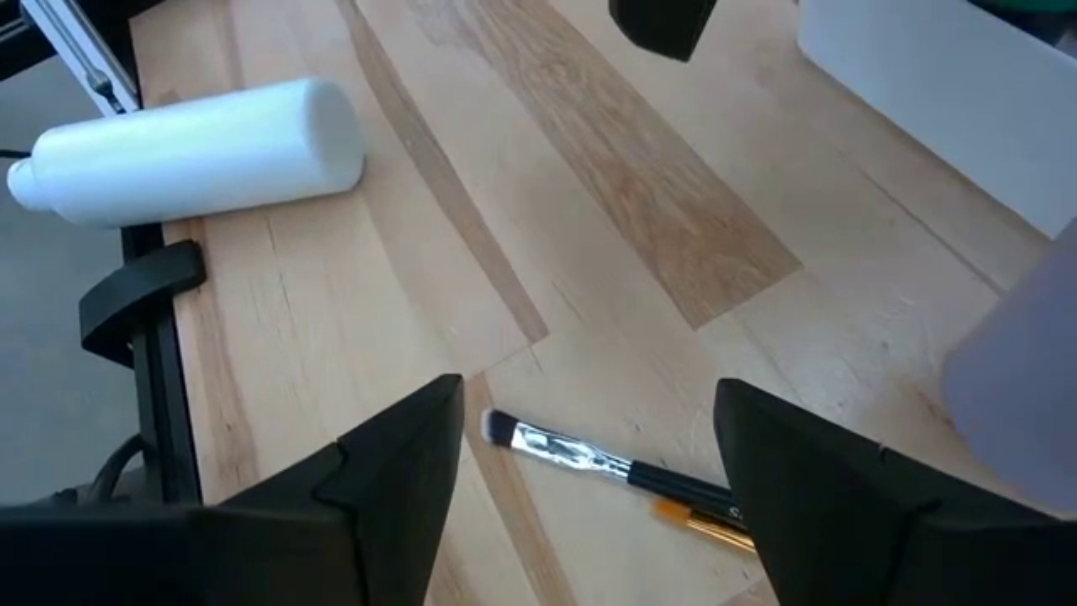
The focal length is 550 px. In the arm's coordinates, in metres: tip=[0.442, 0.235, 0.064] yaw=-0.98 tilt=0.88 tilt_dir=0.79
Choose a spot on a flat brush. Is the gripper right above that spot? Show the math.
Flat brush: at (581, 455)
Where the gripper would land: (625, 471)
Error right in the image: about -0.013 m
Error up in the image: about 0.005 m
Image right, in the arm's axes = (cos(yaw), sin(yaw)) = (cos(-0.98), sin(-0.98)) = (0.557, -0.830)
Image up, in the arm's axes = (-sin(yaw), cos(yaw)) = (0.830, 0.557)
Move = error right * image right + error up * image up = -0.013 * (0.557, -0.830) + 0.005 * (0.830, 0.557) = (-0.003, 0.014) m
New position = tip + move = (0.442, 0.235) + (-0.003, 0.014) = (0.439, 0.249) m
Distance to move = sqrt((-0.003)^2 + 0.014^2) = 0.014 m
Lined up (within 0.02 m)? 0.014 < 0.02, so yes
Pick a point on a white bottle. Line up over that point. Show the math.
White bottle: at (194, 152)
Where the gripper would land: (625, 471)
Error right in the image: about -0.167 m
Error up in the image: about 0.130 m
Image right, in the arm's axes = (cos(yaw), sin(yaw)) = (cos(-0.98), sin(-0.98)) = (0.557, -0.830)
Image up, in the arm's axes = (-sin(yaw), cos(yaw)) = (0.830, 0.557)
Move = error right * image right + error up * image up = -0.167 * (0.557, -0.830) + 0.130 * (0.830, 0.557) = (0.015, 0.211) m
New position = tip + move = (0.442, 0.235) + (0.015, 0.211) = (0.457, 0.446) m
Distance to move = sqrt(0.015^2 + 0.211^2) = 0.212 m
Lined up before the move (within 0.02 m)? 0.212 >= 0.02, so no
